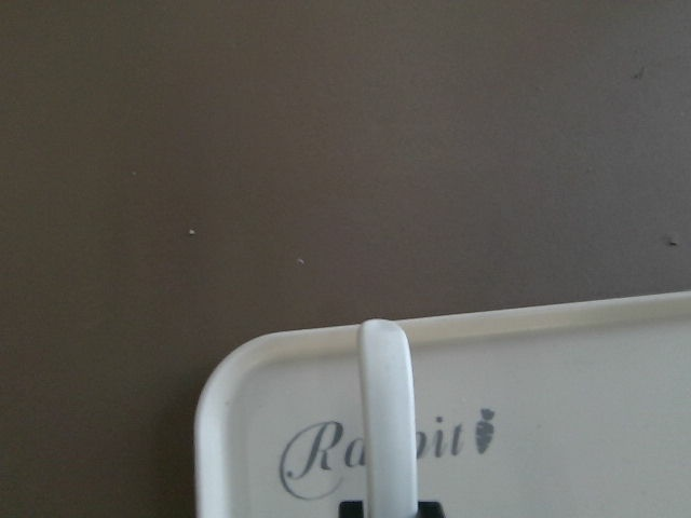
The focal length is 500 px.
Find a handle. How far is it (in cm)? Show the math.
Pixel: (382, 340)
Edges: (363, 419), (413, 417)
Span in the image = √((413 − 363)² + (419 − 417)²) = 50 px
Real span ≈ 1.5 cm
Distance from the camera = focal length × real span / span in the image = 500 × 1.5 / 50 = 15.0 cm
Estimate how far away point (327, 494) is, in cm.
19.3
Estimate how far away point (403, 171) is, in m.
0.243
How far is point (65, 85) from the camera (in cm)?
25.8
